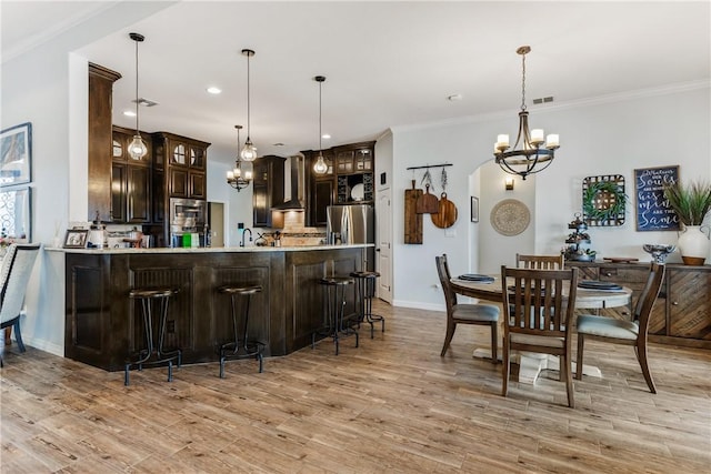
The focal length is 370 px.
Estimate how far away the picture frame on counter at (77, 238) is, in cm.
335.5
